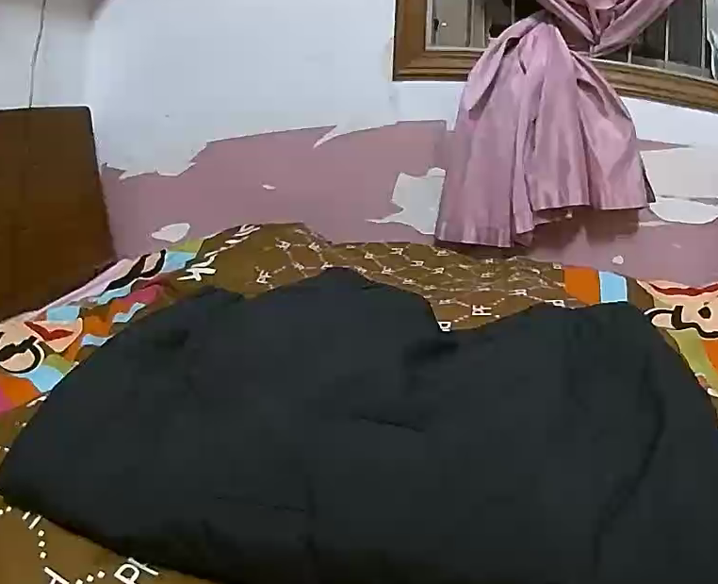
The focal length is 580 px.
Guess how far the spot at pixel x=416, y=261 is from the lens.
I'd say 4.1 ft.

Measure the spot at pixel x=13, y=77 to the spot at pixel x=42, y=556, straight line.
approx 4.5 ft

Depth order question: does the spot at pixel x=415, y=252 come after the spot at pixel x=36, y=424 going away from the camera? (Y/N)
Y

